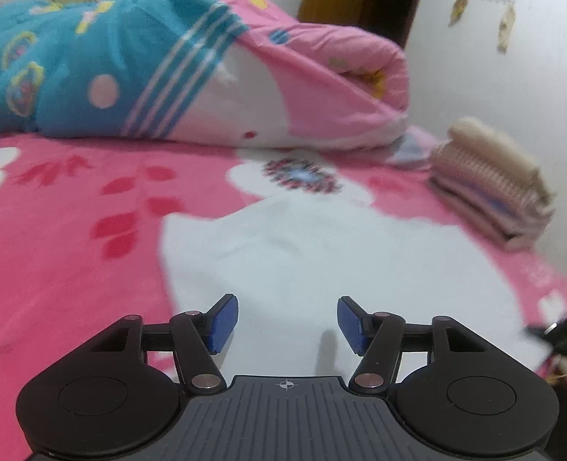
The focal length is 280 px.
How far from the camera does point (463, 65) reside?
1206 mm

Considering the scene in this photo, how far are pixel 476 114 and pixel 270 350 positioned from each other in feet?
5.578

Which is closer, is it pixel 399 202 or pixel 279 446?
pixel 279 446

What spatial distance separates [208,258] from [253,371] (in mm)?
98

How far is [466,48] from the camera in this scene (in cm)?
115.1

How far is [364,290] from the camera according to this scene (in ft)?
0.704

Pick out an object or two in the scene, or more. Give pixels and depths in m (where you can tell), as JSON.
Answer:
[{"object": "pink flowered bedsheet", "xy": [66, 234], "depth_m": 0.203}, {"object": "white wall", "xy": [508, 86]}, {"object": "rolled quilt", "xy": [139, 68], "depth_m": 0.314}, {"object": "white garment", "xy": [324, 252], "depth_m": 0.239}]

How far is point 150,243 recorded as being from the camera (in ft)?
0.756

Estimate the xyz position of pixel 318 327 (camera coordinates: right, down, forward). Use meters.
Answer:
(0.023, 0.065, 0.178)

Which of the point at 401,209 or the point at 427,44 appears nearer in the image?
the point at 401,209

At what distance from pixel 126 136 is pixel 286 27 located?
392mm

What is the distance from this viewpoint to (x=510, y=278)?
0.343 meters

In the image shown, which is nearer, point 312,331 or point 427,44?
point 312,331

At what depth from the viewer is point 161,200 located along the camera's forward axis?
0.296 m

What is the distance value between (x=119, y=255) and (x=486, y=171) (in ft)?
1.992

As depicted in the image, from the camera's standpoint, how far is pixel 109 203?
10.35 inches

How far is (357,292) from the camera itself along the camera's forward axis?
0.212m

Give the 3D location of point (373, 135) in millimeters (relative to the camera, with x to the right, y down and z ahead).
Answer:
(184, -196, 524)
